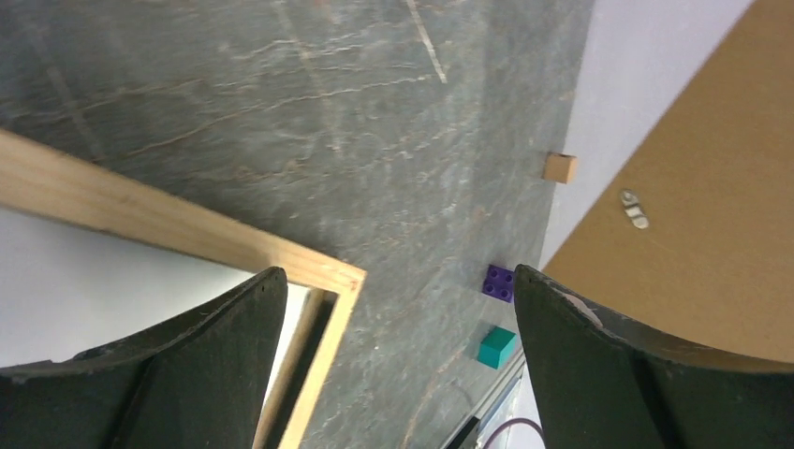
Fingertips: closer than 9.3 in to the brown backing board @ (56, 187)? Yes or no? yes
